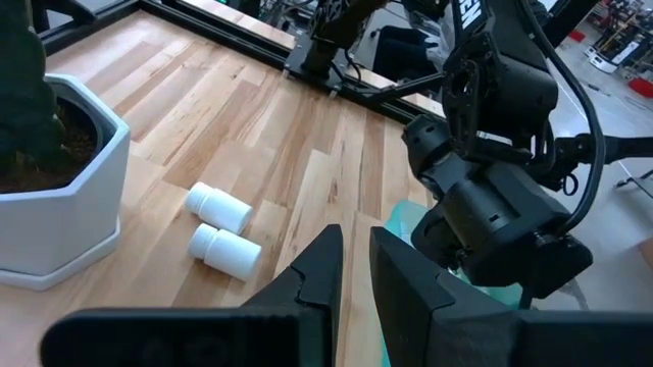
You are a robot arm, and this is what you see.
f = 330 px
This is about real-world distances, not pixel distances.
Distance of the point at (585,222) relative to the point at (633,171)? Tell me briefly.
Somewhere around 1469 millimetres.
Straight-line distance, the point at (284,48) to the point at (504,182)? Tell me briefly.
Just about 619 millimetres.
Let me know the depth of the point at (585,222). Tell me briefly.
Somewhere near 2531 millimetres.
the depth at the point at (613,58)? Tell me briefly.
The camera is 4470 millimetres from the point at (613,58).
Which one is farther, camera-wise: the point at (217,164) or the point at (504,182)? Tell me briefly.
the point at (217,164)
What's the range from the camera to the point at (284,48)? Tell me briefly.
Close to 720 millimetres.
